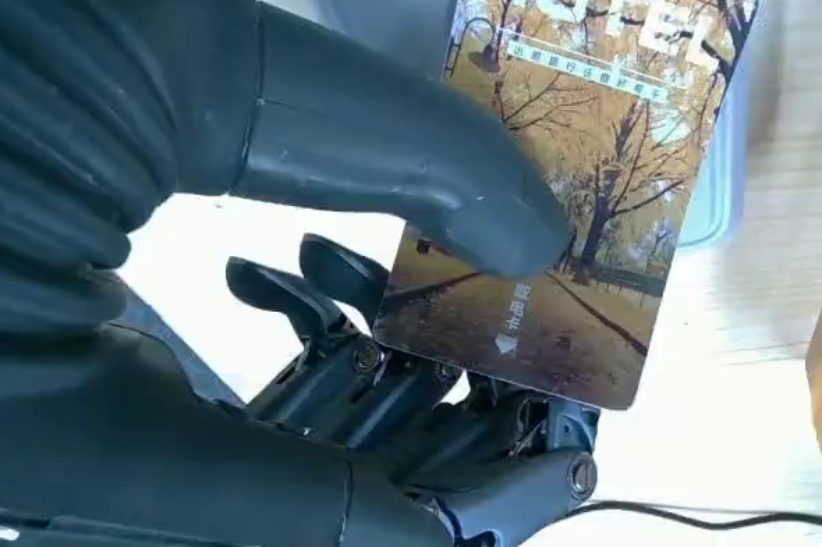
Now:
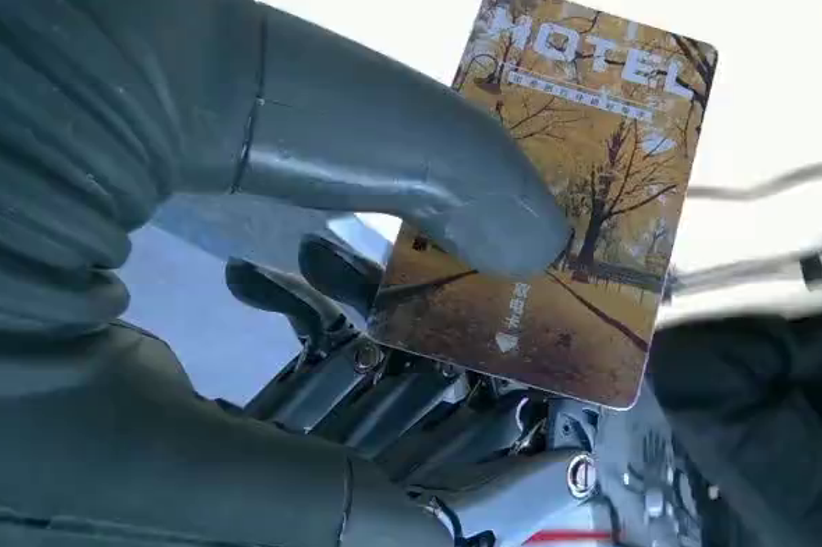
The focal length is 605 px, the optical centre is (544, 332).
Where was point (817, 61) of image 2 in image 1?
[795, 428]
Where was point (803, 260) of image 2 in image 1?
out of view
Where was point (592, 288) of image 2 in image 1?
moved
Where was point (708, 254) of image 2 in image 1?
out of view
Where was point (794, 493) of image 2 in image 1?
out of view
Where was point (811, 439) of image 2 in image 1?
out of view
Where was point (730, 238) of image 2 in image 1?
out of view
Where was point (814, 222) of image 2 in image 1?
out of view
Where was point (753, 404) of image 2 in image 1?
out of view
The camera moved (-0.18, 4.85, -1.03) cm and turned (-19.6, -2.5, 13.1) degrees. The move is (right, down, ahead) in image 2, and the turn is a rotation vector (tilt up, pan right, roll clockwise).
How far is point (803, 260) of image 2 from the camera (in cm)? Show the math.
Match in image 1: out of view, so can't triangulate
Depth by eye ≈ 48.4 cm
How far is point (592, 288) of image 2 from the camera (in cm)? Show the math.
Match in image 1: it moved, so can't triangulate
Depth by eye ≈ 12.4 cm
